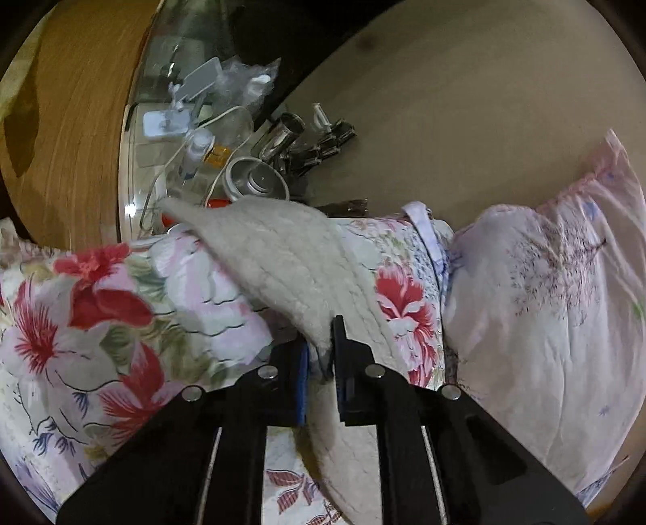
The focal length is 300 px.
- point (150, 358) z-depth: 8.3 centimetres
- point (175, 324) distance from viewpoint: 9.5 centimetres
- range to point (156, 279): 9.8 centimetres
